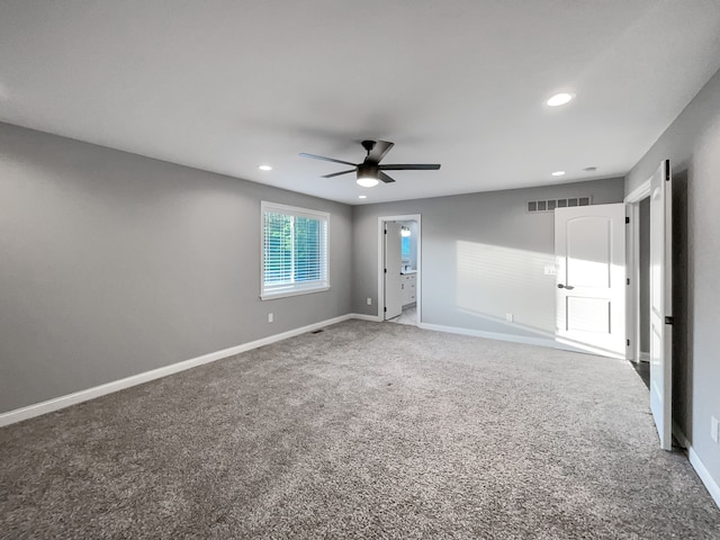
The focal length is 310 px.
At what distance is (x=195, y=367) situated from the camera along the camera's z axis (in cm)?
396

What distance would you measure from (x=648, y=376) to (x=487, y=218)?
2.96 meters

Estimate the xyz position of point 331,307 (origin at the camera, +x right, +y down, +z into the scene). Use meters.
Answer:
(-0.58, 0.76, 6.34)

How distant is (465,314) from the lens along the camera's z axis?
18.4ft

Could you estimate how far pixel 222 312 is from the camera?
433cm

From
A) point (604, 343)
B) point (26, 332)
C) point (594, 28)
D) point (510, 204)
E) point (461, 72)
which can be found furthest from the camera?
point (510, 204)

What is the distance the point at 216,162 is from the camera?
375 centimetres

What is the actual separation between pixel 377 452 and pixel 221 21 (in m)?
2.70

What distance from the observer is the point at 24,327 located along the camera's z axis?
8.96ft

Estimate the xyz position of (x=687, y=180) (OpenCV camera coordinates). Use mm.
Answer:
(2354, -642, 2248)

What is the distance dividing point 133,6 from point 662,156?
13.0 ft

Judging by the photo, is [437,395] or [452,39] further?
[437,395]

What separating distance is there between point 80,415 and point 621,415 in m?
4.78

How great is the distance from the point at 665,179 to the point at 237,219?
4578 mm

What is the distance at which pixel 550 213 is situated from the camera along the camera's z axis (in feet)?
15.8

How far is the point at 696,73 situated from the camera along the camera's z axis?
189cm

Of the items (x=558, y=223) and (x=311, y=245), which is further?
(x=311, y=245)

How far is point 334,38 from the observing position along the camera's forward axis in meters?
1.61

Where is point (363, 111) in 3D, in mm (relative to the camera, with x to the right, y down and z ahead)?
(30, -1214, 2404)

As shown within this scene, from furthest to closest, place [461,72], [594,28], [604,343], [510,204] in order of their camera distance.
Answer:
[510,204], [604,343], [461,72], [594,28]

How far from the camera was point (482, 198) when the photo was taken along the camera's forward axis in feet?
17.7

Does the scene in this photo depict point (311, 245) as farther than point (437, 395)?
Yes

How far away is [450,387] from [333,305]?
11.4 feet
